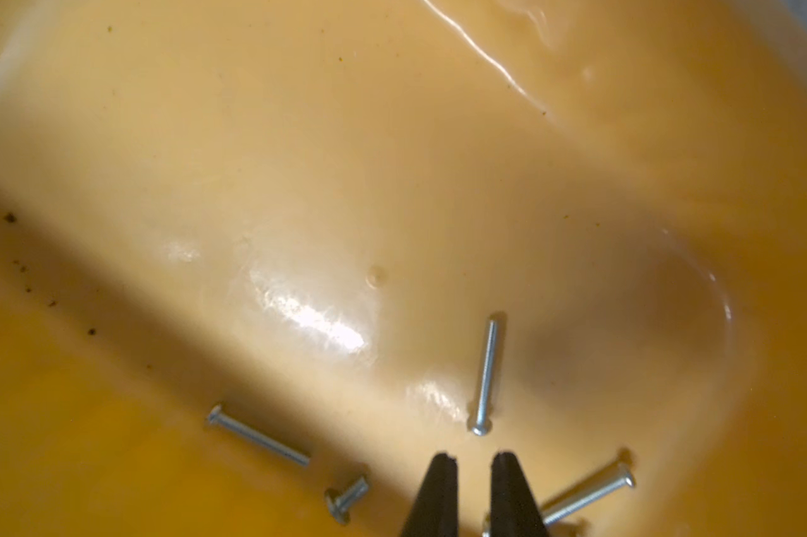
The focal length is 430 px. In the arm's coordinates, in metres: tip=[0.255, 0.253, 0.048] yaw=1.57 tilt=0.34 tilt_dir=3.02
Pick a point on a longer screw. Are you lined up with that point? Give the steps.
Longer screw: pixel (218, 419)
Going straight down, the gripper lands at: (448, 398)
Offset right in the image ≈ -0.069 m
Offset up in the image ≈ -0.004 m
Image right, in the arm's axes = (cos(yaw), sin(yaw)) = (cos(1.57), sin(1.57)) = (0.001, 1.000)
Image up, in the arm's axes = (-sin(yaw), cos(yaw)) = (-1.000, 0.001)
Move = offset right * image right + offset up * image up = -0.069 * (0.001, 1.000) + (-0.004) * (-1.000, 0.001) = (0.004, -0.069) m
New position = tip + move = (0.255, 0.253) + (0.004, -0.069) = (0.259, 0.184) m
Length of the move = sqrt(0.004^2 + (-0.069)^2) = 0.069 m
Lined up (within 0.02 m)? 0.069 >= 0.02, so no
